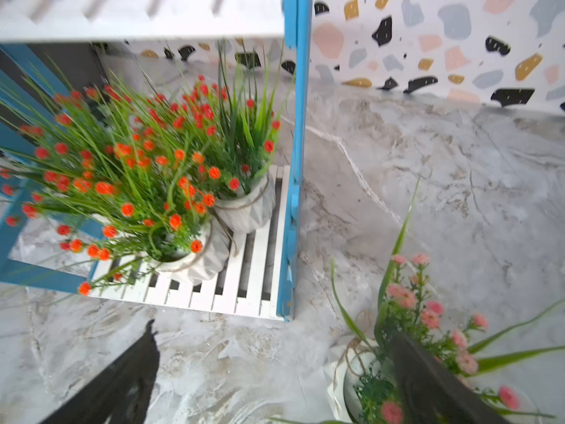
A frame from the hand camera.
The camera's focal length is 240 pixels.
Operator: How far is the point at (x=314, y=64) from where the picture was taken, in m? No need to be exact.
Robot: 0.48 m
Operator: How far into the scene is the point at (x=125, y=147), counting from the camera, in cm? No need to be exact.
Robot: 20 cm
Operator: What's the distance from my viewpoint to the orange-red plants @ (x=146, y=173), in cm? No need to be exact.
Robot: 20 cm
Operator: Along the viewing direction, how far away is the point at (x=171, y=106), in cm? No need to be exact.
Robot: 22 cm
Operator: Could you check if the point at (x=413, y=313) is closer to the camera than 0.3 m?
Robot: yes
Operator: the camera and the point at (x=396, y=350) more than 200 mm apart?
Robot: no
